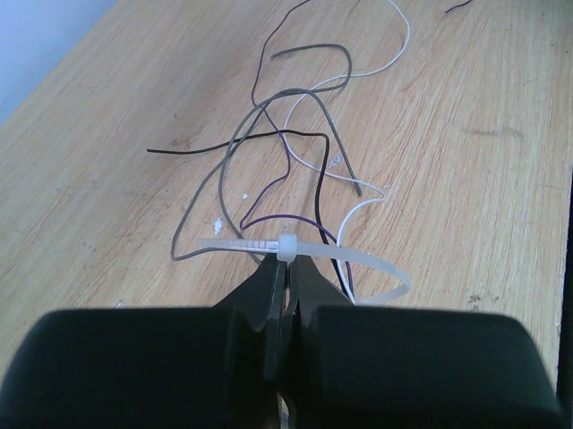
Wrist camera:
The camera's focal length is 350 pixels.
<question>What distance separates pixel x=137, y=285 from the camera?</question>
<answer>Around 298mm</answer>
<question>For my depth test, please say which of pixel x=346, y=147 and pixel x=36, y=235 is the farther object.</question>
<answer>Pixel x=36, y=235</answer>
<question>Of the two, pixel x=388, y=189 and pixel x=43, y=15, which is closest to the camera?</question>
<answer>Pixel x=388, y=189</answer>
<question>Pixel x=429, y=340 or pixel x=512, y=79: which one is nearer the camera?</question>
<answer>Pixel x=429, y=340</answer>
